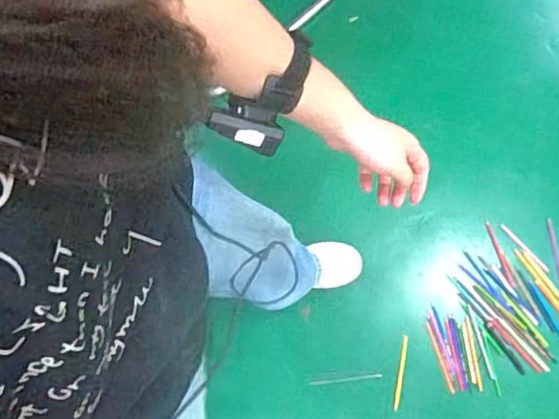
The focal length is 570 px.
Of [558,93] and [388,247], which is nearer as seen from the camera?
[388,247]

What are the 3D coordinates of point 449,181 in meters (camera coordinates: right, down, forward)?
(0.456, -0.075, 1.484)

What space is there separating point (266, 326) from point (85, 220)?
1.122 metres

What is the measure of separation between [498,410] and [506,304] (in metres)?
0.253

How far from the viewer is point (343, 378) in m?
1.373

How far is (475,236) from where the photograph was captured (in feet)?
4.697

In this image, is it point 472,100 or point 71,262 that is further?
point 472,100

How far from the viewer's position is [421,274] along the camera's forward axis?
54.85 inches

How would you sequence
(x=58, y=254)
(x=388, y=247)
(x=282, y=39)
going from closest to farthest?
(x=58, y=254), (x=282, y=39), (x=388, y=247)

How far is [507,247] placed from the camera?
1.411 m

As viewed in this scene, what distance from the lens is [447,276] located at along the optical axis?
138.4cm

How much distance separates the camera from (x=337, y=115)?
0.525m

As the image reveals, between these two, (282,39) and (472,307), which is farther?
(472,307)

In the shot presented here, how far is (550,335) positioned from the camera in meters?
1.323

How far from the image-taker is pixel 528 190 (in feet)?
4.919

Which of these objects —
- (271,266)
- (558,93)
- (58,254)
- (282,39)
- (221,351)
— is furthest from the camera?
(558,93)

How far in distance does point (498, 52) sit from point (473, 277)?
67.0cm

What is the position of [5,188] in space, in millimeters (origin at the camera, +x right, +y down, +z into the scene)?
(-98, -8, 216)

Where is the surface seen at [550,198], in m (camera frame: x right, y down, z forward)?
(0.745, -0.029, 1.498)

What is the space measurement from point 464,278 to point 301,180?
0.480 meters

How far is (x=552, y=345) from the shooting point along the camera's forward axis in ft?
4.328

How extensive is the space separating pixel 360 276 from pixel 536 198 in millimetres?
538

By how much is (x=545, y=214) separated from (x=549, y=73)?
0.420m
